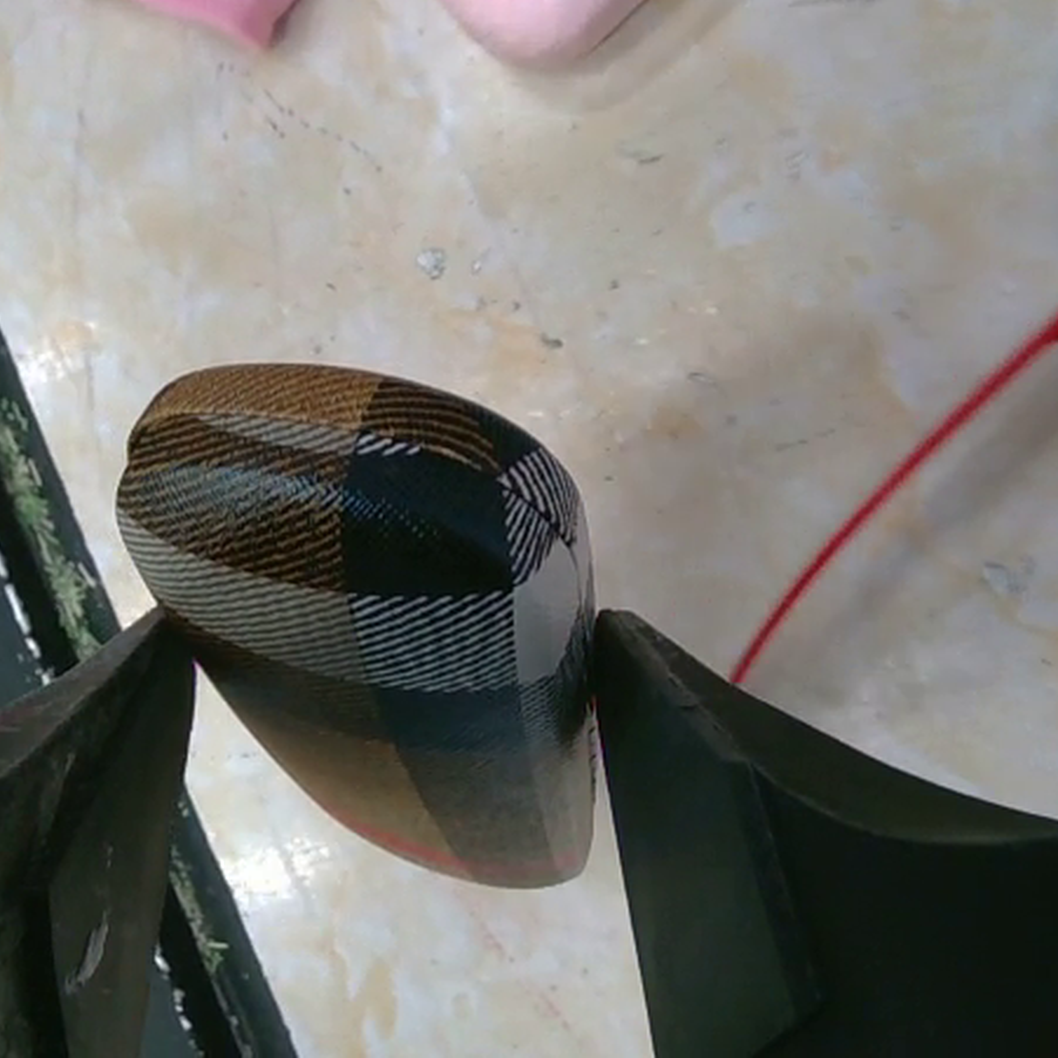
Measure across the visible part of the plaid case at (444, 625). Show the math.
Real span: about 5.2 cm
Opposite edges: (184, 625), (592, 625)
Span in the image = 592 - 184 = 408 px
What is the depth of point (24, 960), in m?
0.076
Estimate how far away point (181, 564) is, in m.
0.109
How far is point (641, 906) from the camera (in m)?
0.119
